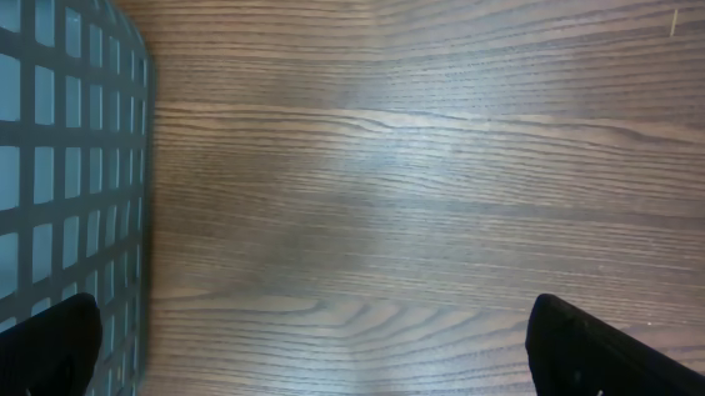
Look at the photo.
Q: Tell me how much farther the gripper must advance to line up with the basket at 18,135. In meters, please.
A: roughly 0.10 m
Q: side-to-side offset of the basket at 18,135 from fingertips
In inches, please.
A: left: 5 in
